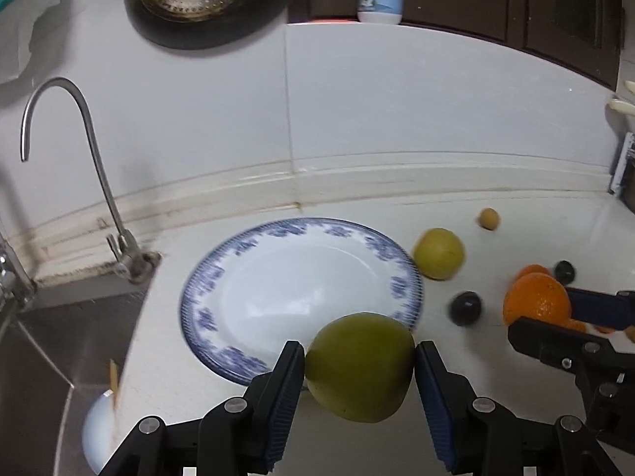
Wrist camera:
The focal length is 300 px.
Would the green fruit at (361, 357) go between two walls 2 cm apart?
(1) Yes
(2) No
2
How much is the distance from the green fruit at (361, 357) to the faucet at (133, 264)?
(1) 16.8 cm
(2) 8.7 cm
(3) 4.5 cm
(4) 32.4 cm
4
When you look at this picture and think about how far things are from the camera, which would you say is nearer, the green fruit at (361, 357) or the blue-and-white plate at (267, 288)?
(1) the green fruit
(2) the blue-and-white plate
1
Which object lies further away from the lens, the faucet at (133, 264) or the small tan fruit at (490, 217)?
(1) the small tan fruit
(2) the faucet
1
